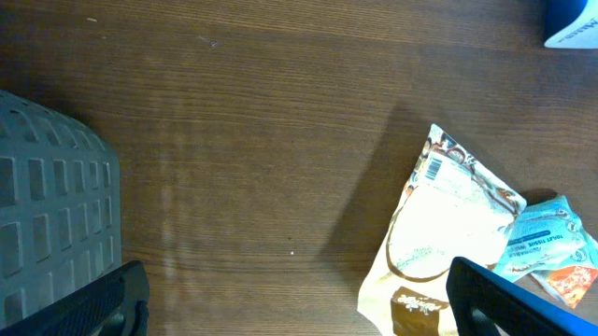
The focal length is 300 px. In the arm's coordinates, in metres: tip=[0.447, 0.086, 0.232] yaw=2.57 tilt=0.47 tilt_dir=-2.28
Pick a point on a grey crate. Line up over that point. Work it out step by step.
Grey crate: pixel (59, 162)
Going straight down, the gripper lands at: (284, 200)
Error right in the picture ≈ -0.163 m
Error up in the picture ≈ 0.037 m
Picture right, in the arm's axes = (cos(yaw), sin(yaw)) = (cos(2.57), sin(2.57)) = (-0.841, 0.541)
Picture up, in the arm's axes = (-sin(yaw), cos(yaw)) = (-0.541, -0.841)
Move = error right · picture right + error up · picture up = -0.163 · (-0.841, 0.541) + 0.037 · (-0.541, -0.841) = (0.117, -0.119) m
Target = tip + move = (0.447, 0.086) + (0.117, -0.119) = (0.564, -0.033) m
Distance to move = √(0.117² + (-0.119)²) = 0.167 m
Lined up before the move (within 0.02 m)? 0.167 ≥ 0.02, so no
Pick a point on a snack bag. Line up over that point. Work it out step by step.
Snack bag: pixel (460, 208)
Going straight down, the gripper lands at: (284, 200)
Error right in the picture ≈ 0.183 m
Error up in the picture ≈ -0.005 m
Picture right, in the arm's axes = (cos(yaw), sin(yaw)) = (cos(2.57), sin(2.57)) = (-0.841, 0.541)
Picture up, in the arm's axes = (-sin(yaw), cos(yaw)) = (-0.541, -0.841)
Move = error right · picture right + error up · picture up = 0.183 · (-0.841, 0.541) + (-0.005) · (-0.541, -0.841) = (-0.151, 0.103) m
Target = tip + move = (0.447, 0.086) + (-0.151, 0.103) = (0.296, 0.189) m
Distance to move = √((-0.151)² + 0.103²) = 0.183 m
Lined up before the move (within 0.02 m)? 0.183 ≥ 0.02, so no
